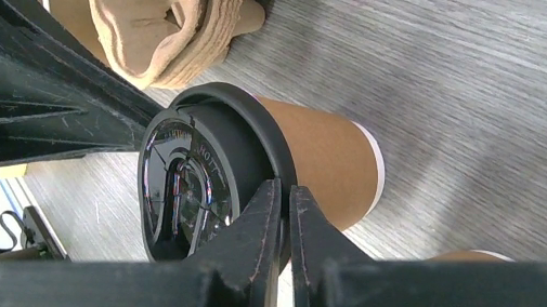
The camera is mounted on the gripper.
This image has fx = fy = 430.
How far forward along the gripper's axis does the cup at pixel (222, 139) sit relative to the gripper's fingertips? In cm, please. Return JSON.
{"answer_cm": 1.5}

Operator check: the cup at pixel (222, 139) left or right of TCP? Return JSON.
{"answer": "left"}

